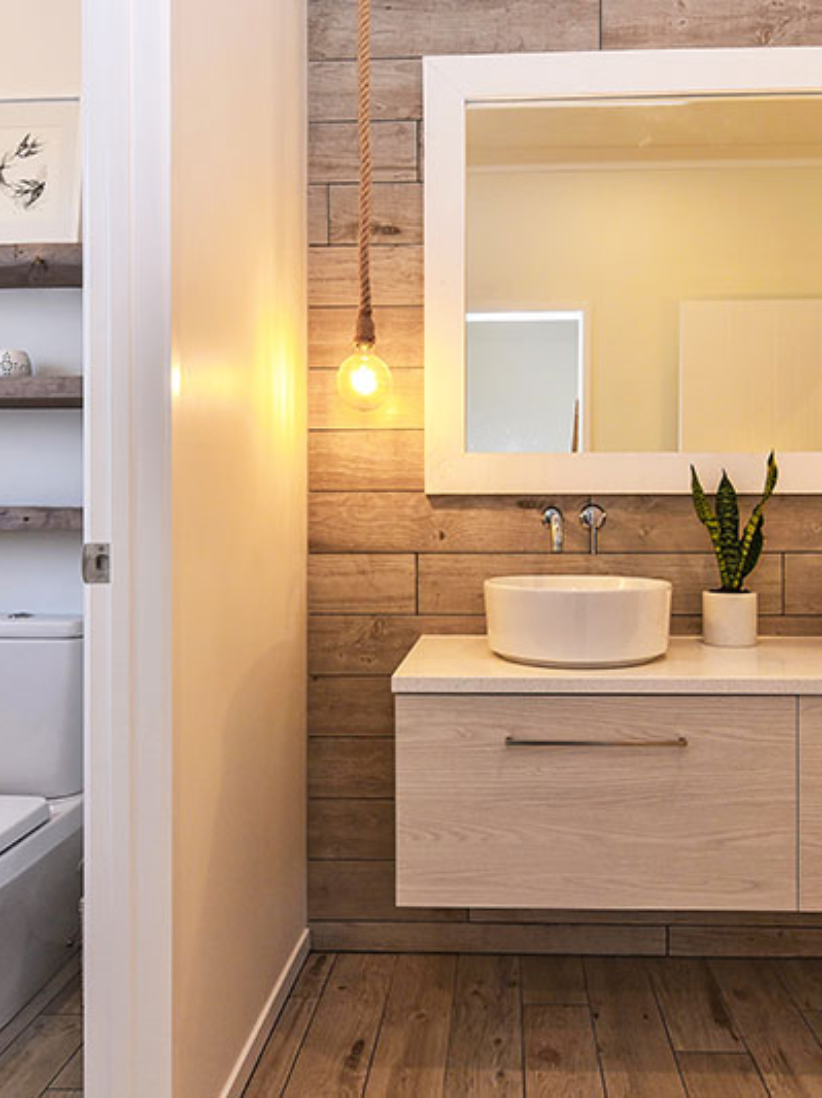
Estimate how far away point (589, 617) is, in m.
1.591
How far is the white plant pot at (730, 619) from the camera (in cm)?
183.4
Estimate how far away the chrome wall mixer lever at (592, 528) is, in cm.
194.0
